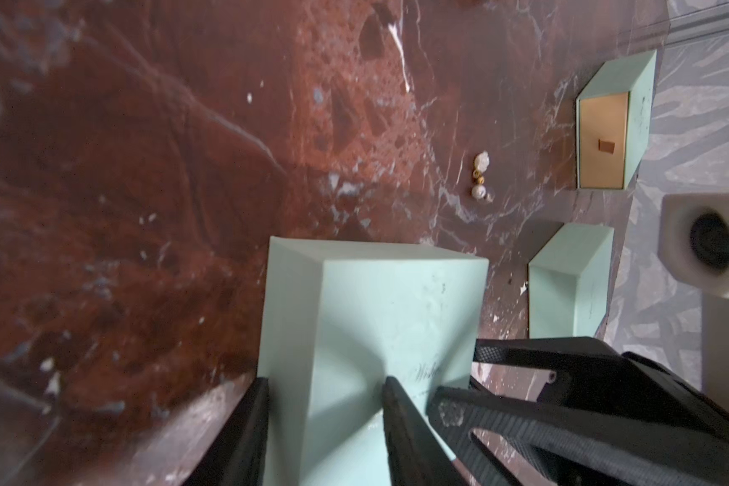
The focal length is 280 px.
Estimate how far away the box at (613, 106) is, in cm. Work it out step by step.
Real size ≈ 12.2 cm
Endpoints: (607, 189), (618, 58)
Apparent size = sqrt((618 - 607)^2 + (189 - 58)^2) = 131 px
Distance = focal length * real size / apparent size = 280 * 12.2 / 131 = 26.1 cm
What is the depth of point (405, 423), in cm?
7.2
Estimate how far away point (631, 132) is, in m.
0.252
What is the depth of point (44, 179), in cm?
6.8
